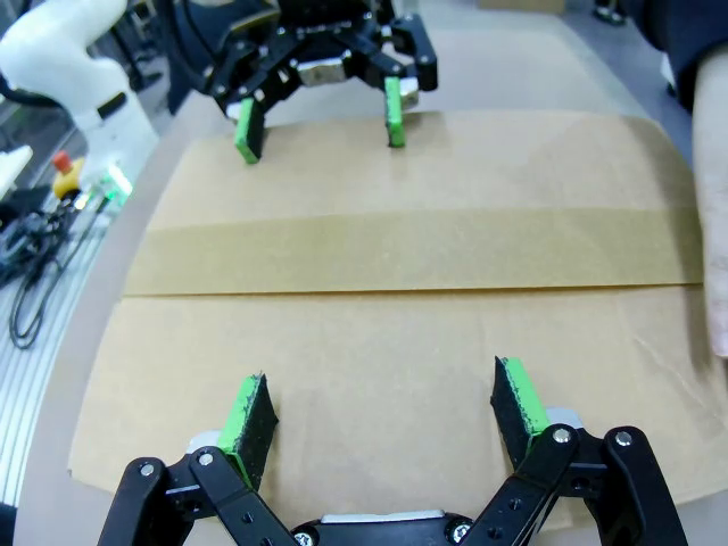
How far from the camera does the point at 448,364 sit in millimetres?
153

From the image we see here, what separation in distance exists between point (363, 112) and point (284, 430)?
40.1 cm

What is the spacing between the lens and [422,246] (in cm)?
19.1

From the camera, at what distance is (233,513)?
2.92 inches

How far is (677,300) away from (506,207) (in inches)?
3.80

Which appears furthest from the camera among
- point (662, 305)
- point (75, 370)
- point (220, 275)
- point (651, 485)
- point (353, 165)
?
point (75, 370)

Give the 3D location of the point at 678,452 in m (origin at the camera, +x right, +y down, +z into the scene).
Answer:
(0.118, 0.064, 0.113)

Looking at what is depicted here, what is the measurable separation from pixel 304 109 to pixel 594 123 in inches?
14.01

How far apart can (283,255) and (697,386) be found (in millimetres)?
198

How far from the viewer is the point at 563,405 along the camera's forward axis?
0.443ft

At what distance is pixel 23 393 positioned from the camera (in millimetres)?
452

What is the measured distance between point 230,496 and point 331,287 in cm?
11.5

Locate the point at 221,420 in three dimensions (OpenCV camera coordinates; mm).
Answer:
(-57, 55, 152)

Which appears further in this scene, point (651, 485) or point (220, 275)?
point (220, 275)

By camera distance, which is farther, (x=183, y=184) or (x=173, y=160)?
(x=173, y=160)

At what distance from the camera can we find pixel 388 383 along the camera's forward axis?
152mm

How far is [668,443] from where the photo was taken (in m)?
0.12

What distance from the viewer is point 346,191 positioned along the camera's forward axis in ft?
0.72

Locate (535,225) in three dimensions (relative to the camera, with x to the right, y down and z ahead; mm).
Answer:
(83, -27, 188)

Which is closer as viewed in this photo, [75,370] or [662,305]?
[662,305]

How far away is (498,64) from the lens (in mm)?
499

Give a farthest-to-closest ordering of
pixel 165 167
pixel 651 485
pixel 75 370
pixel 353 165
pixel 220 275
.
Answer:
pixel 165 167 → pixel 75 370 → pixel 353 165 → pixel 220 275 → pixel 651 485

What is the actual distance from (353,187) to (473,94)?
12.72 inches
